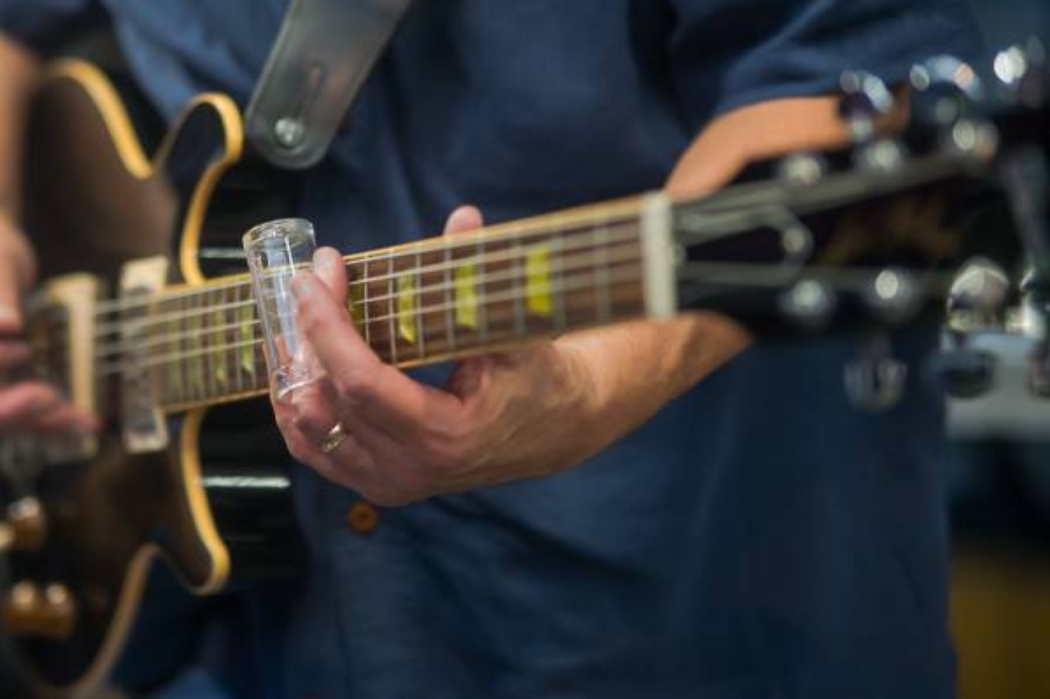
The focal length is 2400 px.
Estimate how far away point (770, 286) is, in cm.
88.2
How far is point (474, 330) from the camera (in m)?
0.953
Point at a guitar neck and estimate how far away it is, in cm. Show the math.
Location: (411, 302)
Endpoints: (106, 360), (668, 249)
Size in pixels = √((668 - 106)² + (360 - 249)²) = 573 px
Physical size ≈ 22.9 cm
Distance from the camera = focal length · physical size / size in pixels = 2400 · 22.9 / 573 = 95.9 cm
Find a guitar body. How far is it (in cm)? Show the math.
Location: (205, 454)
Endpoints: (95, 685), (142, 102)
Size in pixels = √((142 - 95)² + (685 - 102)²) = 585 px
Physical size ≈ 29.5 cm
Distance from the camera = focal length · physical size / size in pixels = 2400 · 29.5 / 585 = 121.0 cm
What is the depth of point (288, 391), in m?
0.989
